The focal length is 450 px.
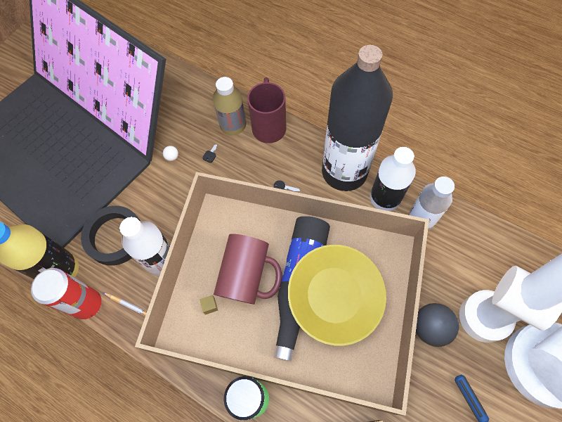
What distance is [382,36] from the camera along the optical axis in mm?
2034

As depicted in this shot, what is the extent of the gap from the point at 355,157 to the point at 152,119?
36.6cm

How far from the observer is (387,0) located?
2.120 metres

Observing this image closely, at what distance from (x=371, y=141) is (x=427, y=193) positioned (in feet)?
0.406

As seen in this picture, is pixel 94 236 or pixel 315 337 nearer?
pixel 315 337

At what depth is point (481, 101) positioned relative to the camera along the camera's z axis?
74.10 inches

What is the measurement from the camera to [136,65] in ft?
2.516

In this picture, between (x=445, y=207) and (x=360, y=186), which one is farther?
(x=360, y=186)

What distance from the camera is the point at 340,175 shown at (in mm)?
792

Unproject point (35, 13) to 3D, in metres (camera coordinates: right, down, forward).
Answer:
(-0.470, -0.378, 0.863)

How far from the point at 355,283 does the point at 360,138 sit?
0.746 ft

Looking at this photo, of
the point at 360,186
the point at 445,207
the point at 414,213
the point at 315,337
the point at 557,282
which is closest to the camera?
the point at 557,282

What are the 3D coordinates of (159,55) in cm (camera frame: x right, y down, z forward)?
(-19.7, -25.1, 73.3)

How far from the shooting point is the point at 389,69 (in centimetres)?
195.9

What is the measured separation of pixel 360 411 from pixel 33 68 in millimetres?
945

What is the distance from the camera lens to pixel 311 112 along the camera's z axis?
1883 millimetres

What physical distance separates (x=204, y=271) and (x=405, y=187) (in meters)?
0.370

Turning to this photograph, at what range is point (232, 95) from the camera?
80.9cm

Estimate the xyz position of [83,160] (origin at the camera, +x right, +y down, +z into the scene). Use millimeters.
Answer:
(-380, -97, 870)

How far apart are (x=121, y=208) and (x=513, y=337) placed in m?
0.693

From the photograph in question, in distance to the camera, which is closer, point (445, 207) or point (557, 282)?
point (557, 282)

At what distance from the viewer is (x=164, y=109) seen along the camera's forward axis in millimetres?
927

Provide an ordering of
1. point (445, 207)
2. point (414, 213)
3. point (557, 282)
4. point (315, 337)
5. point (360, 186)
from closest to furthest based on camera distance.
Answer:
point (557, 282)
point (315, 337)
point (445, 207)
point (414, 213)
point (360, 186)
